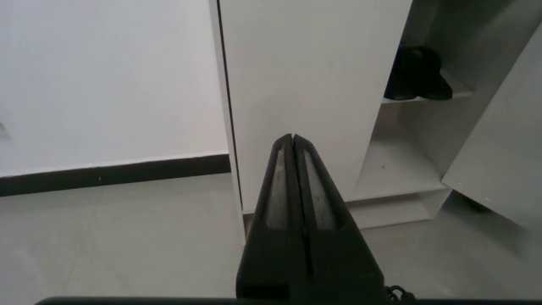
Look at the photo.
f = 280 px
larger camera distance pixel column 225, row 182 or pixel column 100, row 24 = pixel column 225, row 182
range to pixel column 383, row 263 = 70.1 centimeters
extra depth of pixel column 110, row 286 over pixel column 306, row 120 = 18.8 centimeters
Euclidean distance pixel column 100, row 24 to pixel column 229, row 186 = 52.6 centimeters
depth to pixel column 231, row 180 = 88.0 centimeters
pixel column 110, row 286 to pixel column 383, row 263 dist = 67.6 centimeters
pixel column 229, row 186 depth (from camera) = 86.2 centimeters
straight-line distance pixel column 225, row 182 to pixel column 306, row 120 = 48.0 centimeters
